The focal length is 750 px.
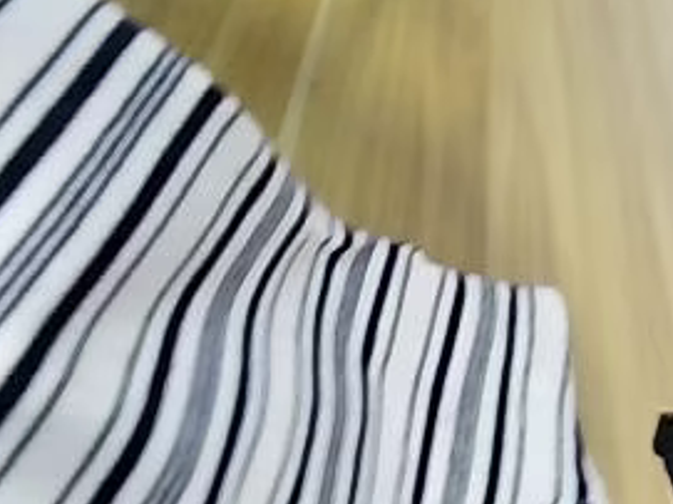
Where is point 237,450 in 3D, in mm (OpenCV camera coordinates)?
(-23, 47, 173)

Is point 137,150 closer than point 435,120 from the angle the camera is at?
Yes

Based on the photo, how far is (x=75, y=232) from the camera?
0.560ft

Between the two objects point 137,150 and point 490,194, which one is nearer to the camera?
point 137,150

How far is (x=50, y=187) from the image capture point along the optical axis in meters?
0.17

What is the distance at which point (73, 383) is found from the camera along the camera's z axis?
0.15 meters

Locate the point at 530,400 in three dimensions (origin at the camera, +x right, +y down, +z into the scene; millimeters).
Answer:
(68, 54, 275)

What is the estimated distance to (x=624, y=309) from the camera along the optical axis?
36.4cm

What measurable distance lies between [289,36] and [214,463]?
0.580 ft

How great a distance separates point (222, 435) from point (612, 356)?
0.22 meters

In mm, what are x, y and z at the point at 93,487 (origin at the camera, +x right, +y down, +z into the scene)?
(-48, 46, 140)

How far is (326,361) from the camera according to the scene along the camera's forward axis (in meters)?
0.21

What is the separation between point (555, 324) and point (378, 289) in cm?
10.3

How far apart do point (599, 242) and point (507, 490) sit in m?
0.17

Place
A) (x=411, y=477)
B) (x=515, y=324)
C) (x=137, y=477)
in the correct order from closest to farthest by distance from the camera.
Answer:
(x=137, y=477), (x=411, y=477), (x=515, y=324)

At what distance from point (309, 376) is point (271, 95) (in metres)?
0.10

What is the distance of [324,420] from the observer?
0.20 meters

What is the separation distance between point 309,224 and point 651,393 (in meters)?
0.19

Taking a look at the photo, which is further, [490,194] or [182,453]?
[490,194]

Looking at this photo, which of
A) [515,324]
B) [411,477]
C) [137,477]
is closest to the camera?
[137,477]

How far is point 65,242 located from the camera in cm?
16.7

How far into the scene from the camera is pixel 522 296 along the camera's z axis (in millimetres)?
313

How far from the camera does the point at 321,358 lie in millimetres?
212
